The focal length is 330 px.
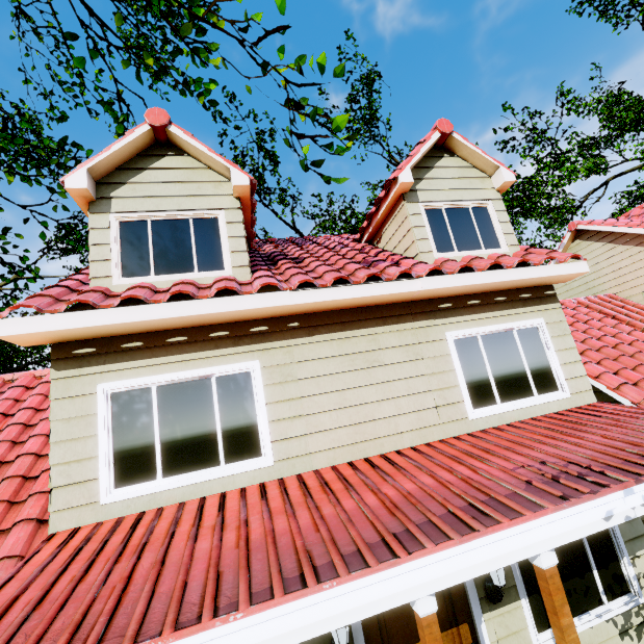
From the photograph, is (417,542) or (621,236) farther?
(621,236)

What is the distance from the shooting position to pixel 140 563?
2.90 m

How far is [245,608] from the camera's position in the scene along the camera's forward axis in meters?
2.19

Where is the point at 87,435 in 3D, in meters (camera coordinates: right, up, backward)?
(-2.81, -1.36, -4.01)

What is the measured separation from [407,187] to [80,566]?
6.58 m

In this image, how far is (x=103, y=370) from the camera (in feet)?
13.9

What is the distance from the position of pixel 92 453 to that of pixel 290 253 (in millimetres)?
4840

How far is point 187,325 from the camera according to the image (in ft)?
14.8

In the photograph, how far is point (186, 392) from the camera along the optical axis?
442 centimetres

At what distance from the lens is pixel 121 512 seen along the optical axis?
3855mm

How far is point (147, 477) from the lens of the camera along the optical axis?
4.05 meters

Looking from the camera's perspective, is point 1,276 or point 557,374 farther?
point 1,276

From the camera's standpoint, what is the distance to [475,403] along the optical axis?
5218mm

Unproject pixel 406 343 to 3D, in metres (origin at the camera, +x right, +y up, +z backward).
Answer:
(1.32, -0.34, -5.20)

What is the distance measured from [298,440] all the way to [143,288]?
2877mm

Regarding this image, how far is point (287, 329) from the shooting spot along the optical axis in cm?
490

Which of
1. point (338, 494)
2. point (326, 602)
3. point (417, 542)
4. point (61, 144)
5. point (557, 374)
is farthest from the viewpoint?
point (61, 144)

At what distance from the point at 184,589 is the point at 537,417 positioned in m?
5.28

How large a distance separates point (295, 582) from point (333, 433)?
225 cm

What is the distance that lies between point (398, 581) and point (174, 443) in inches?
120

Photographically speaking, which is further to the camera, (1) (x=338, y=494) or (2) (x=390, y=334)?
(2) (x=390, y=334)

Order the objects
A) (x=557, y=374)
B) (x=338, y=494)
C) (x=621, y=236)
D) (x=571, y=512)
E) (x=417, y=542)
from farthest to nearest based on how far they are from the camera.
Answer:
(x=621, y=236) > (x=557, y=374) > (x=338, y=494) > (x=571, y=512) > (x=417, y=542)

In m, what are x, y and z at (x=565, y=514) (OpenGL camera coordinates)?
(2.09, -1.65, -2.81)
